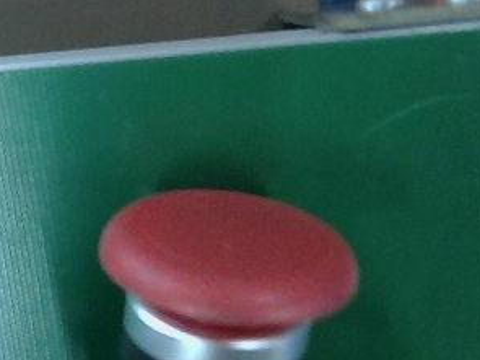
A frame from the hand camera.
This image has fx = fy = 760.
Question: Sanity check: how long is the red button really?
Options: 11 centimetres | 3 centimetres | 7 centimetres | 5 centimetres
Answer: 5 centimetres

Question: Find the distance between the red button and the camera.
Options: 13 centimetres | 9 centimetres
Answer: 13 centimetres

